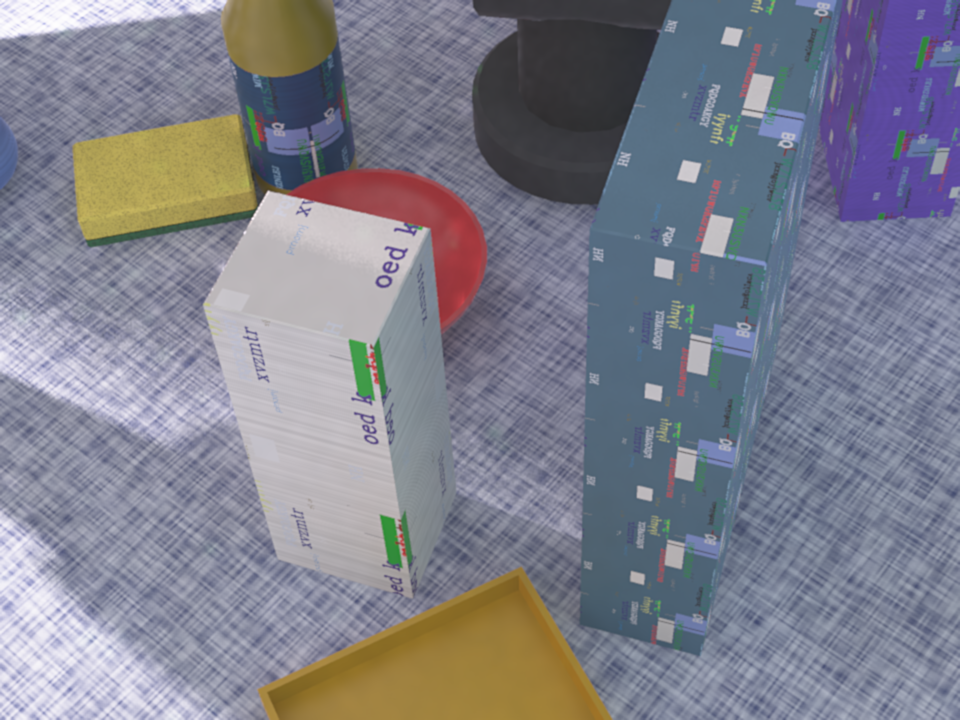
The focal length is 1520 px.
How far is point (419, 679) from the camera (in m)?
0.72
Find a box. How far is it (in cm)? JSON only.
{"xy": [692, 302], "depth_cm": 52.3}
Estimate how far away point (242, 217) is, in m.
0.91
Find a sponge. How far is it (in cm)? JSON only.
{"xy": [163, 180], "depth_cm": 89.7}
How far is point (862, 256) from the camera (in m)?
0.87
